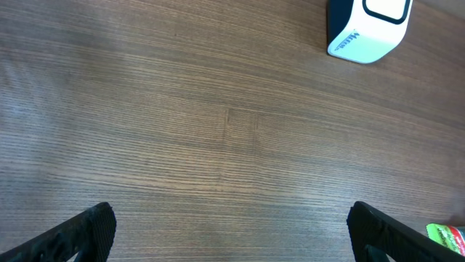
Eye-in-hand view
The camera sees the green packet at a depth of 31.9 centimetres.
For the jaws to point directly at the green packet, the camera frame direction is down.
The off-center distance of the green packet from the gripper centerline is 29.1 centimetres right.
